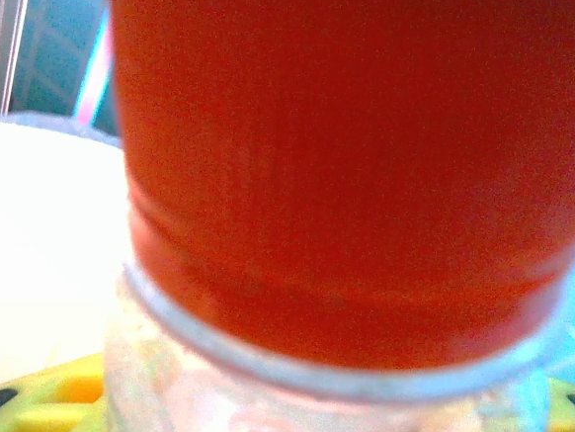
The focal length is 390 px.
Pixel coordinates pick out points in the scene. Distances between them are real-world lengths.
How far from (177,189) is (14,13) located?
0.674ft

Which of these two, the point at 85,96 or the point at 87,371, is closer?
the point at 87,371

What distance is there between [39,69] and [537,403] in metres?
0.311

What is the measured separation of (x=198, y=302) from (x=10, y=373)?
0.120 m

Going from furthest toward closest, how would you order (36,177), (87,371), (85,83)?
(85,83)
(36,177)
(87,371)

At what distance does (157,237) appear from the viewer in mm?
134

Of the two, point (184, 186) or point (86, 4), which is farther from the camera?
point (86, 4)

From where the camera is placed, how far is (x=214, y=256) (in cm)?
13.1

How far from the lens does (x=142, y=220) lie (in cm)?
13.5

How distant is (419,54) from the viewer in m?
0.119

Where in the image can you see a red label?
(342, 172)

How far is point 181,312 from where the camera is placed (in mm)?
133

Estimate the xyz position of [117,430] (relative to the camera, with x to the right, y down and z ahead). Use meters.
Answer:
(-0.025, 0.031, 0.056)

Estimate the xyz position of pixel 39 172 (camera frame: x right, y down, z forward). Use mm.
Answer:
(-93, -16, 142)

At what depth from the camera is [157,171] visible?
0.132 meters

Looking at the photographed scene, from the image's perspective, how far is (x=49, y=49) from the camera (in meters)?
0.244

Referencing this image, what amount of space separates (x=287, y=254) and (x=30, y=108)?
9.92 inches

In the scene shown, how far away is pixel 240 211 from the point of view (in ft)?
0.430
